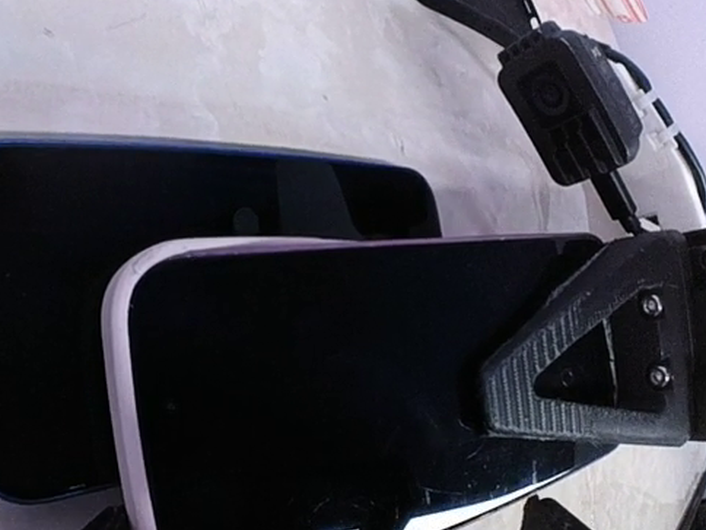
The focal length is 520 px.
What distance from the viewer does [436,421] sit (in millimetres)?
112

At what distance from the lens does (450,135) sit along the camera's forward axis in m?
0.214

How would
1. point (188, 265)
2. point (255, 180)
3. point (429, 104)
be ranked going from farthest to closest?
point (429, 104), point (255, 180), point (188, 265)

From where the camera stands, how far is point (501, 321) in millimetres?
127

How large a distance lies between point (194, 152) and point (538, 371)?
100 millimetres

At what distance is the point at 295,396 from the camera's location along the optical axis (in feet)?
0.317

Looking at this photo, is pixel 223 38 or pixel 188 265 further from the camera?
pixel 223 38

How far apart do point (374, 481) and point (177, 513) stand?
4.1 cm

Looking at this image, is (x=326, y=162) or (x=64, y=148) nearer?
(x=64, y=148)

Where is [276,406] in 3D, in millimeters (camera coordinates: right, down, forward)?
(-14, 27, 94)

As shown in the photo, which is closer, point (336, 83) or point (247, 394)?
point (247, 394)

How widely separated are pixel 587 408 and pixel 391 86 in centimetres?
13.5

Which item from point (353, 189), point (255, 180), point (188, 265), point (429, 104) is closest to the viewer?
point (188, 265)

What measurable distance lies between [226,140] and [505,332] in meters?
0.089

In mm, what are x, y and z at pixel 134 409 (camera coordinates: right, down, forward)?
(-38, 25, 82)

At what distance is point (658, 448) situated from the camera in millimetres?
355

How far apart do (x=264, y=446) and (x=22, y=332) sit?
0.052 m

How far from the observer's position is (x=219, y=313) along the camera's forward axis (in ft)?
0.304

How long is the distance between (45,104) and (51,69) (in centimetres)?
1.0

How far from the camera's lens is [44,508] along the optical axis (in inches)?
3.26

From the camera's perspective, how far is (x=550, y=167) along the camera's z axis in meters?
0.171

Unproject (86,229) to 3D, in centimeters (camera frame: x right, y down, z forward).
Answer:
(-5.5, -0.8, 9.8)

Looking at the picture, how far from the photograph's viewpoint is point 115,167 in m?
0.105
